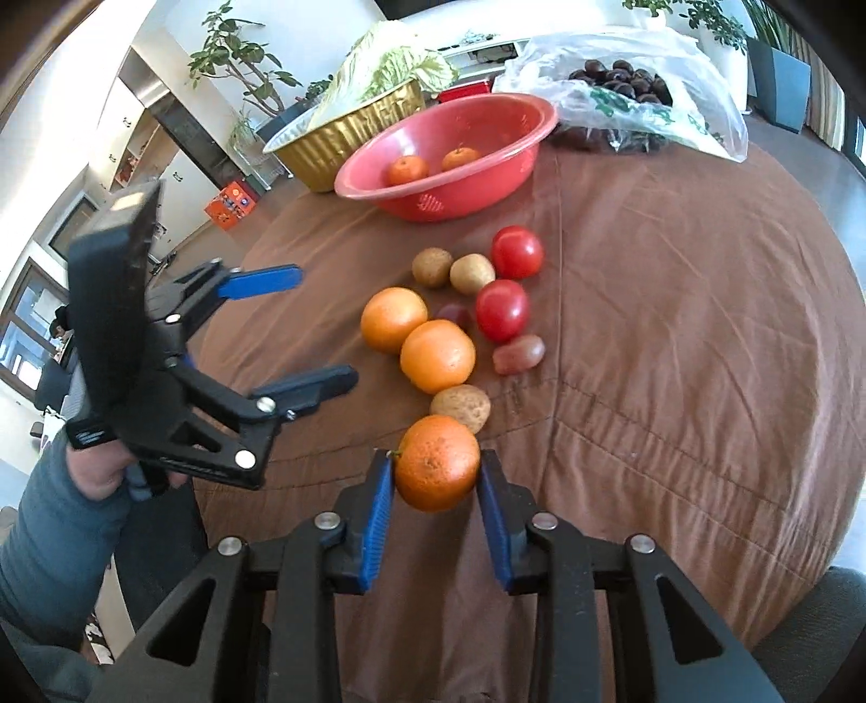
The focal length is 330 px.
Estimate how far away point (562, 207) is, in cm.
20.3
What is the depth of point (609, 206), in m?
0.19
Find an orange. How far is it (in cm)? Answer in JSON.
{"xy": [437, 357], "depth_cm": 15.0}
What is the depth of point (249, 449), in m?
0.12
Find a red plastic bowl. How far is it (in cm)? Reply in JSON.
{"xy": [506, 125], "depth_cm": 24.3}
